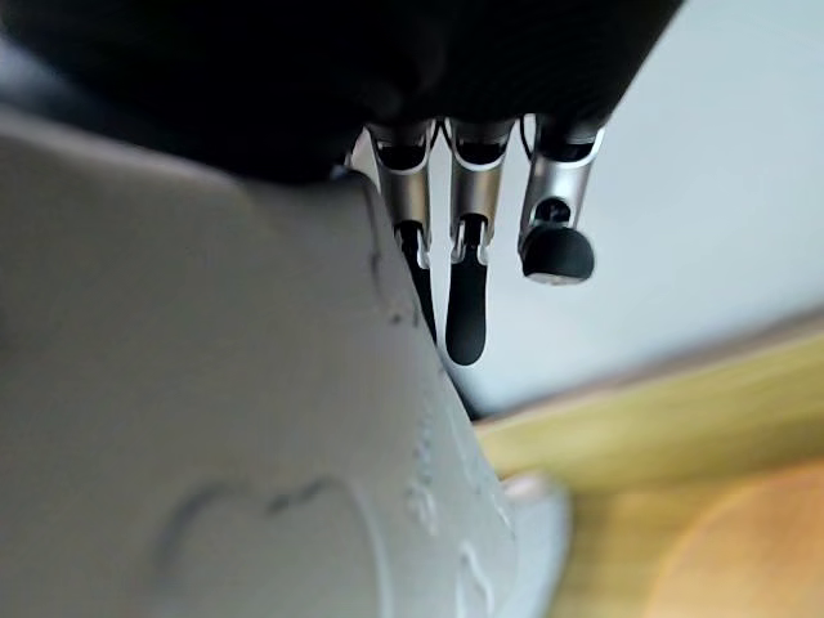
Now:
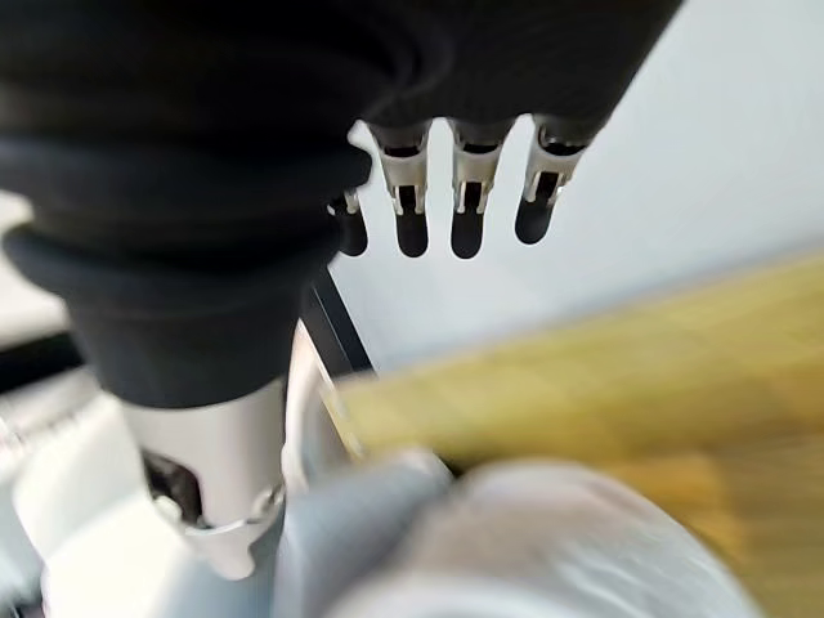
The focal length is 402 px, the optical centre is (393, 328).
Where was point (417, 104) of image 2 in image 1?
on the gripper
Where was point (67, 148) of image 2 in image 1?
on the gripper
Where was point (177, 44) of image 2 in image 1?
on the gripper
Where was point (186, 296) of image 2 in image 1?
on the gripper
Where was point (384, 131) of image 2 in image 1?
on the gripper
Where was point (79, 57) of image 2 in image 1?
on the gripper
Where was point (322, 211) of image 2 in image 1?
on the gripper
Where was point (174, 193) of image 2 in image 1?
on the gripper
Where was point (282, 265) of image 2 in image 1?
on the gripper
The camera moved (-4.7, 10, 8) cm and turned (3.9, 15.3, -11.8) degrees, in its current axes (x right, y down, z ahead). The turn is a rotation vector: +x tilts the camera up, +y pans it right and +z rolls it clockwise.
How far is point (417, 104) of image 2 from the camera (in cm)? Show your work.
Match in image 1: it moves with the camera, so can't triangulate
Depth ≈ 6.7 cm
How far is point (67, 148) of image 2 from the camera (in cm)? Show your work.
Match in image 1: it moves with the camera, so can't triangulate
Depth ≈ 4.2 cm
